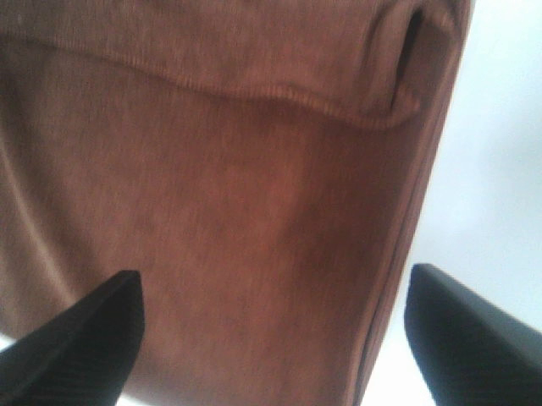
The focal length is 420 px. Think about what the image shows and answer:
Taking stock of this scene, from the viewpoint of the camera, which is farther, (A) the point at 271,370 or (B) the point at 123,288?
(A) the point at 271,370

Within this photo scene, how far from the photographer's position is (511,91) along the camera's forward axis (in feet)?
0.64

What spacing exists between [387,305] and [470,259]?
1.72 inches

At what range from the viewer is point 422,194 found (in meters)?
0.20

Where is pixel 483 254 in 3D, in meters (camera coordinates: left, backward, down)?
(-0.097, -0.196, 0.030)

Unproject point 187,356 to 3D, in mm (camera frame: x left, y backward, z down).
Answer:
(43, -220, 87)

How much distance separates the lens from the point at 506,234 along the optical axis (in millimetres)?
194

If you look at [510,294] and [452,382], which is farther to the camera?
[510,294]

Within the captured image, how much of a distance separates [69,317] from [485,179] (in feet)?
0.59

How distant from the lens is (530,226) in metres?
0.19

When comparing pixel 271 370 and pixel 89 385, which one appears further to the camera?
pixel 271 370

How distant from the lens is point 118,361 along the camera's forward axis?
0.10 meters

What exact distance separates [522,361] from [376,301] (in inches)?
5.32

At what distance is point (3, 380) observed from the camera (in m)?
0.07

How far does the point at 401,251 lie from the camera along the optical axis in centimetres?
20.2

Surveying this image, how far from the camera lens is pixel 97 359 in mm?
92

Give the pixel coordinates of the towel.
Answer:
(229,212)

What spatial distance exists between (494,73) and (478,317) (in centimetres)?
14.6
